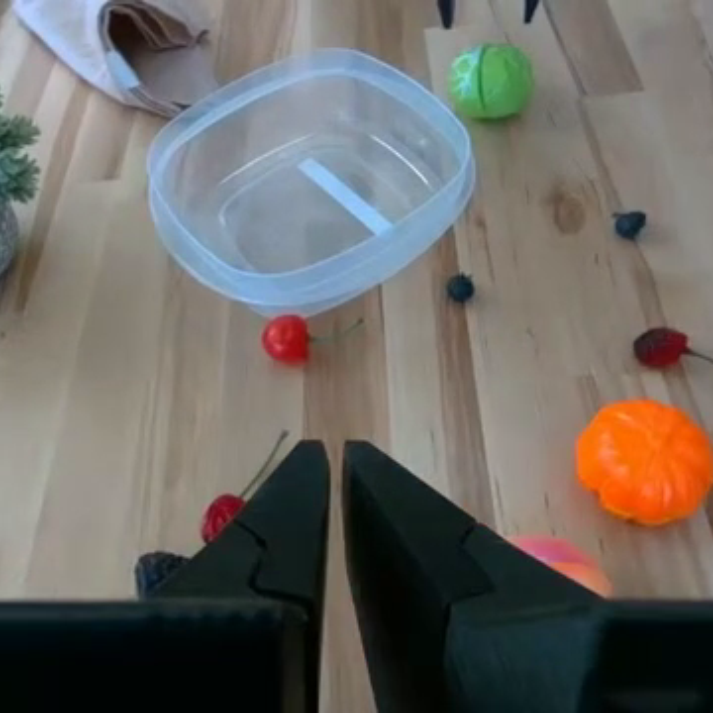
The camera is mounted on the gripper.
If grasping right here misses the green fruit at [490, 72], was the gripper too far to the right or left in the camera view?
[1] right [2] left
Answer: 2
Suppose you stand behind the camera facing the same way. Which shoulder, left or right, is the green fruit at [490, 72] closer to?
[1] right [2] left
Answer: 1
